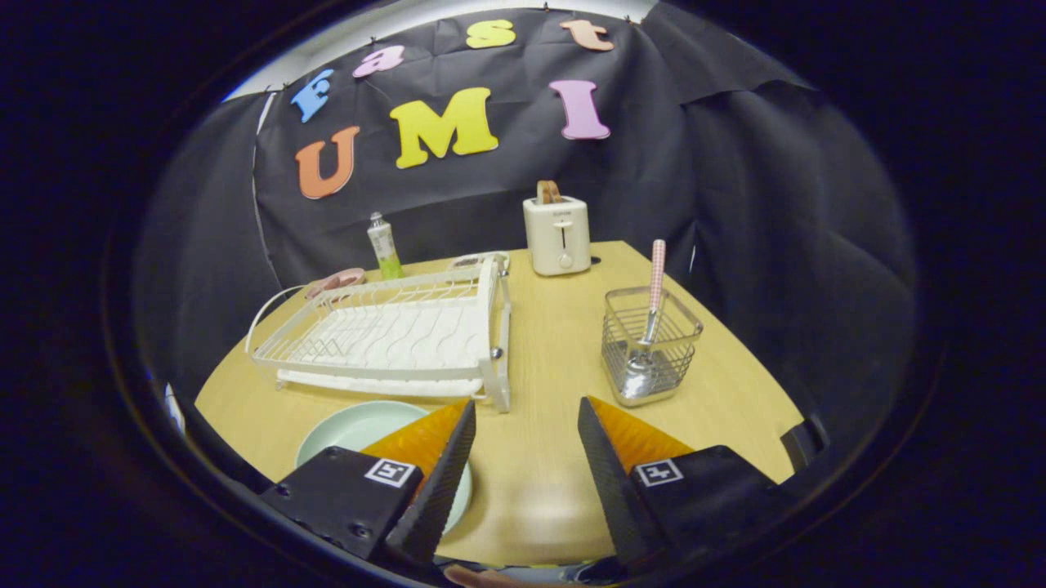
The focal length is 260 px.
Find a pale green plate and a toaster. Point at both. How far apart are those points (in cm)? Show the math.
Pale green plate: pixel (359, 428), depth ≈ 21.5 cm
Toaster: pixel (556, 234), depth ≈ 50.1 cm
Gap across the image ≈ 40.0 cm
Depth gap = 50.1 - 21.5 = 28.6 cm
Total distance = sqrt(gap across the image^2 + depth gap^2) = sqrt(40.0^2 + 28.6^2) = 49.2 cm
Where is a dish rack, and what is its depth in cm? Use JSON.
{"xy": [392, 335], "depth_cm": 38.2}
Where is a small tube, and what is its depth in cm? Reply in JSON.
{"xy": [384, 246], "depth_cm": 58.1}
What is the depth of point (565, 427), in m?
0.230
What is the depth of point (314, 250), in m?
0.781
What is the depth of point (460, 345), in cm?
35.6
